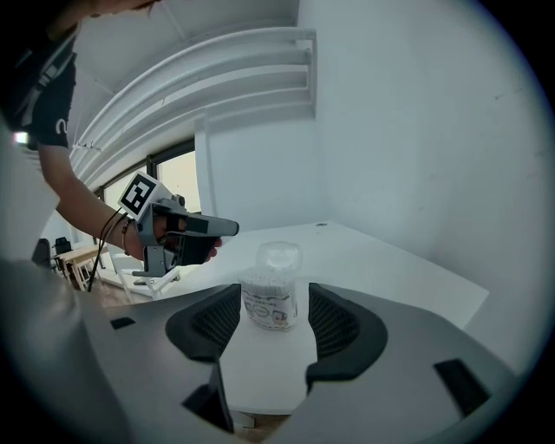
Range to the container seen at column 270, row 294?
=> 0.126m.
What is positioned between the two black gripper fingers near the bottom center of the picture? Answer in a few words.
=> A clear container with printed label
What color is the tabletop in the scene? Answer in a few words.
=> White
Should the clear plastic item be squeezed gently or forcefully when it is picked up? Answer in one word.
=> Gently
